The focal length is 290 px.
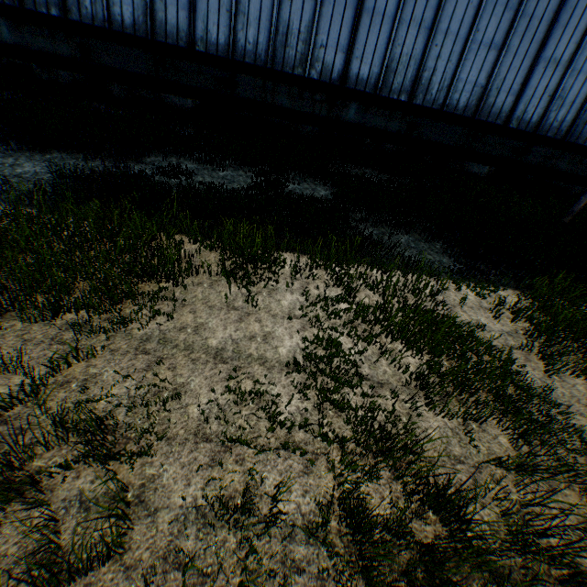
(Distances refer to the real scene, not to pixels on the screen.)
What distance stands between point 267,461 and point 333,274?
3413 mm

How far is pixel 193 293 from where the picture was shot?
4.75 m

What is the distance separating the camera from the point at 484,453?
369 centimetres

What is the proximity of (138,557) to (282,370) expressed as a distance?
2248 mm

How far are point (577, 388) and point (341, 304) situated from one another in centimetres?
409

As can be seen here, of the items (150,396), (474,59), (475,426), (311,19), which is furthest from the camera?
(474,59)

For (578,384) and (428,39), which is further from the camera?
(428,39)

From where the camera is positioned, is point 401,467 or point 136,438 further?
point 401,467

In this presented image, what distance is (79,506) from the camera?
2.58 metres

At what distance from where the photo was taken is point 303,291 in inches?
210

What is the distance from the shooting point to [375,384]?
4129 mm

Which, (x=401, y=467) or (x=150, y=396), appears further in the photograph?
(x=150, y=396)

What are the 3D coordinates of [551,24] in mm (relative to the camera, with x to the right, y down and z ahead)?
(9601, -10010, 10914)

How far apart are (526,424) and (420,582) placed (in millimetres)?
2357

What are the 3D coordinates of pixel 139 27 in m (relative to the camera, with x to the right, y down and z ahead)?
(-5.50, -9.55, 10.52)

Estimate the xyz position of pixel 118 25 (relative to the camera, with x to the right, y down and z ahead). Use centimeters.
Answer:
(-623, -957, 1047)

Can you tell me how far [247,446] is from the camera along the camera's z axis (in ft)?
10.2

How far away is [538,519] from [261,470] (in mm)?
2932

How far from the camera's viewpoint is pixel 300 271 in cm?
548

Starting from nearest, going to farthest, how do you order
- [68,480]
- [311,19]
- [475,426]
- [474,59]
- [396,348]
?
[68,480] → [475,426] → [396,348] → [311,19] → [474,59]

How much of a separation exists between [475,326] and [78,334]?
6.28m

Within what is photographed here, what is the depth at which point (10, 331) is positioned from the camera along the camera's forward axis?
12.0 ft

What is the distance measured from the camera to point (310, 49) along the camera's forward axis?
1090 centimetres
